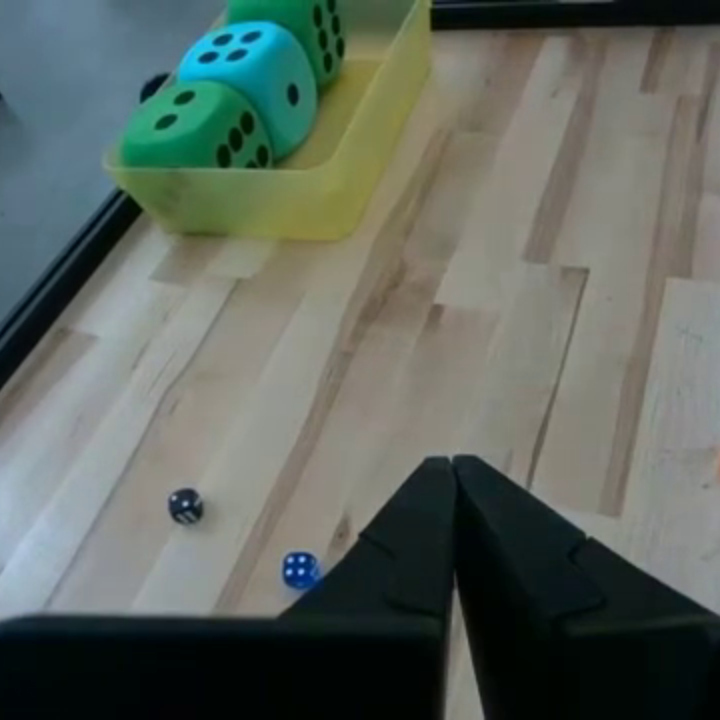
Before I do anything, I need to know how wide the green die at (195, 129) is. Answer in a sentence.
A grasp on the green die at (195, 129) requires a jaw opening of about 9.2 centimeters.
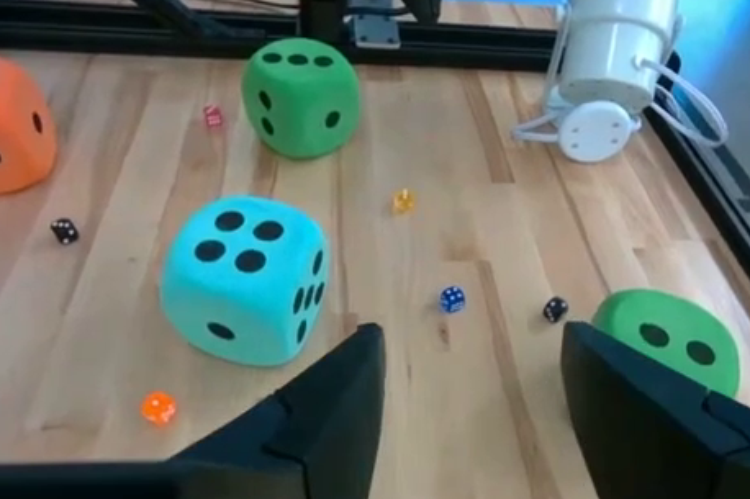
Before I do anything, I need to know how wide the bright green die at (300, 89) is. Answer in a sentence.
A grasp on the bright green die at (300, 89) requires a jaw opening of about 10.1 centimeters.
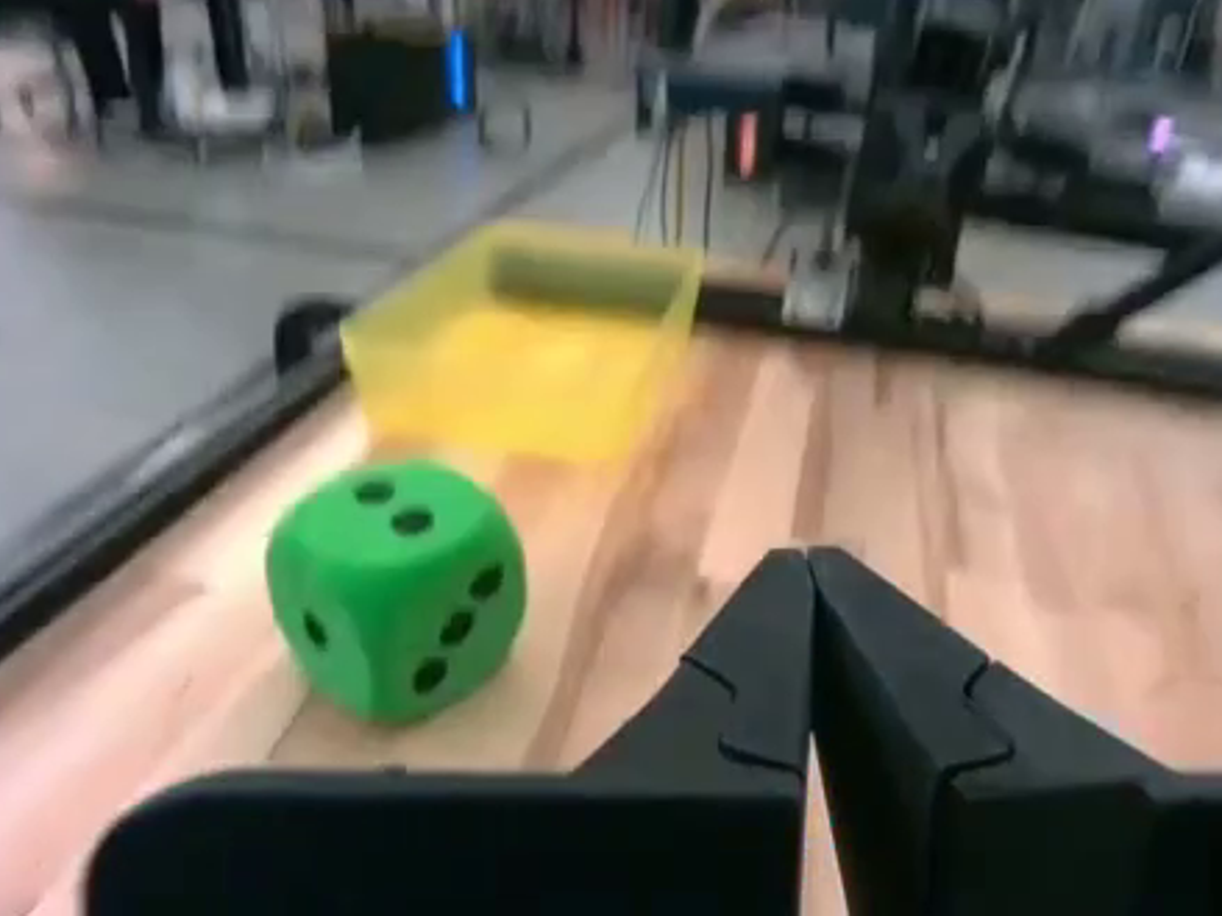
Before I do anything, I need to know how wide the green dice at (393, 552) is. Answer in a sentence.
A grasp on the green dice at (393, 552) requires a jaw opening of about 10.0 centimeters.
